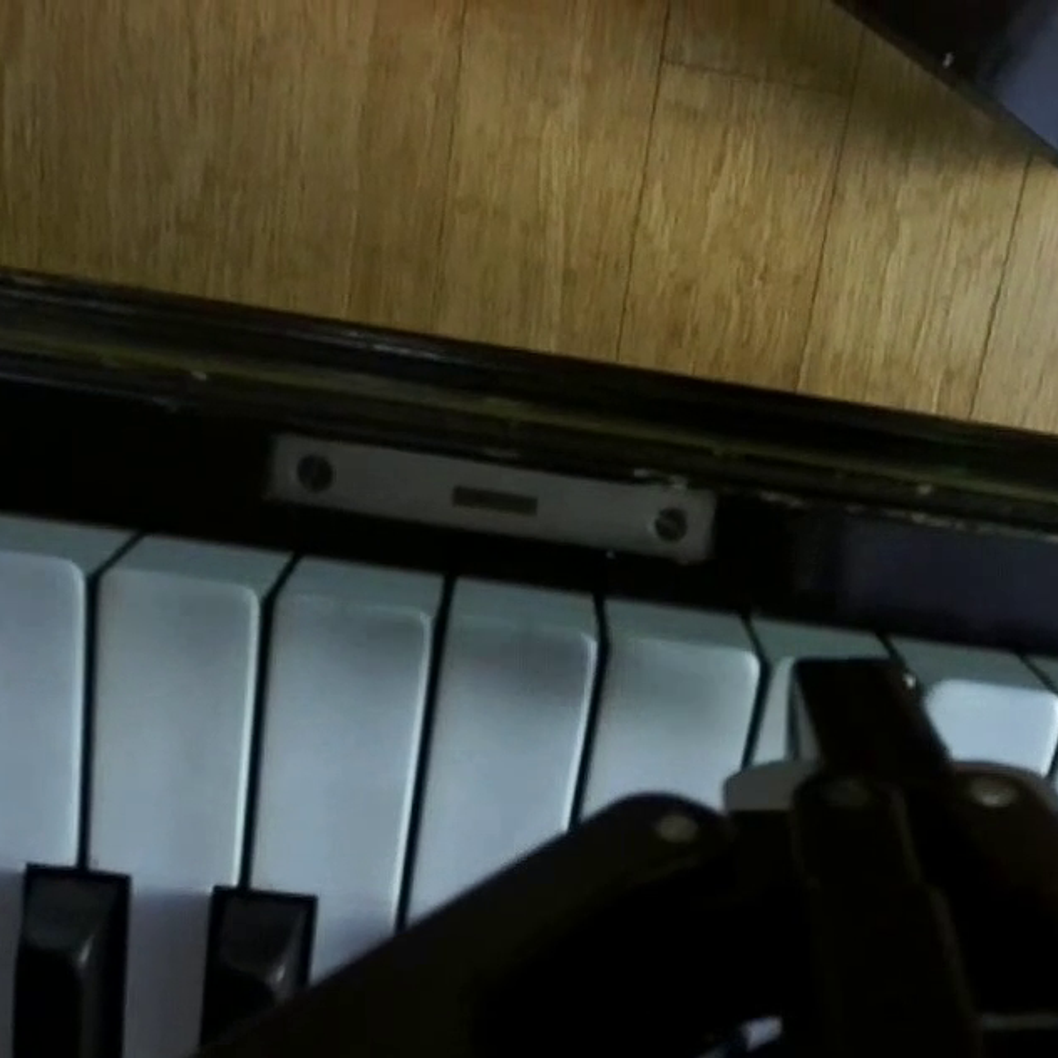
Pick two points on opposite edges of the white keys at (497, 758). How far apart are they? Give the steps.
Actual size ≈ 2.3 cm
Endpoints: (429, 747), (579, 773)
Size in pixels = √((579 − 429)² + (773 − 747)²) = 152 px
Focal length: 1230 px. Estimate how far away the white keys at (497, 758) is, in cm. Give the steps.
Distance = focal length × actual size / size in pixels = 1230 × 2.3 / 152 = 18.6 cm
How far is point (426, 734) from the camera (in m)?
0.180
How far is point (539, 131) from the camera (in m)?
0.848
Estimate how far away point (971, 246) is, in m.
0.878
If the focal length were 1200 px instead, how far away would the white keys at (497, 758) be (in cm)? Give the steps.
Distance = focal length × actual size / size in pixels = 1200 × 2.3 / 152 = 18.2 cm
